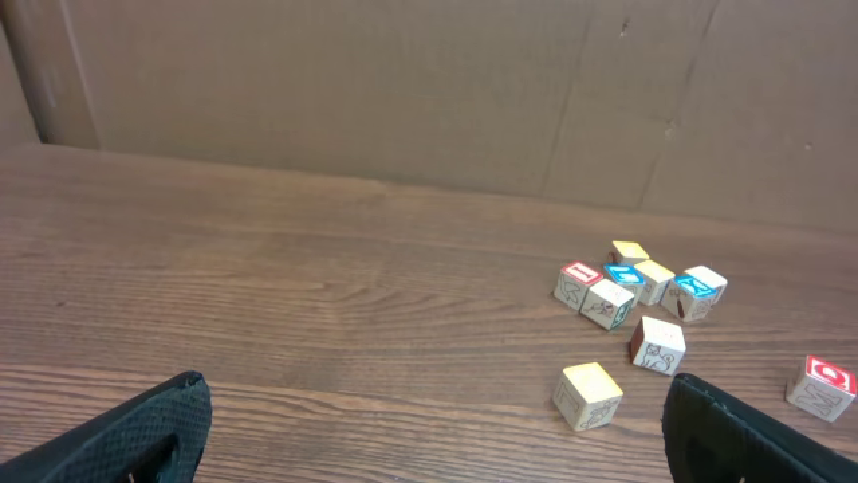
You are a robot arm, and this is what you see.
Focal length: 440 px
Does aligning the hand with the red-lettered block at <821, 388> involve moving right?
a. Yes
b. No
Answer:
a
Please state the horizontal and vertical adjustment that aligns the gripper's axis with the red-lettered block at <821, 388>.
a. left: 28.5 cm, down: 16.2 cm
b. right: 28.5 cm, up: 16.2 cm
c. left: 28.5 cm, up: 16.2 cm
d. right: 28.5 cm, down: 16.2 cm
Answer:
d
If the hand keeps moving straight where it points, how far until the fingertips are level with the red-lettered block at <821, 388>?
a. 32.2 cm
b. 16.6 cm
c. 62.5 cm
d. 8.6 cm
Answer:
b
